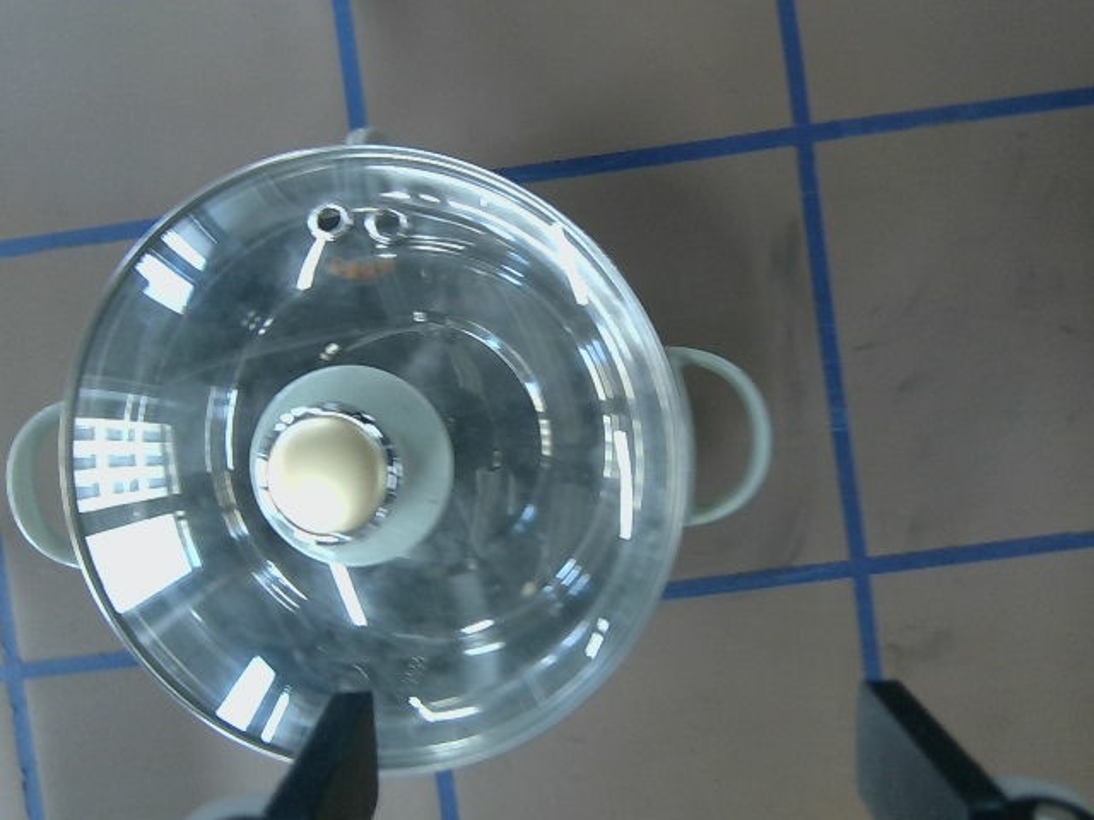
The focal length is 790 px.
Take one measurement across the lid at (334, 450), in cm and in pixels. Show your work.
Real size ≈ 25.3 cm
Opposite edges: (69, 417), (686, 494)
Apparent size = √((686 - 69)² + (494 - 417)²) = 622 px
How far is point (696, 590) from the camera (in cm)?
44.7
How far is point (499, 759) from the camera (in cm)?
45.3
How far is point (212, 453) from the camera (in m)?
0.365
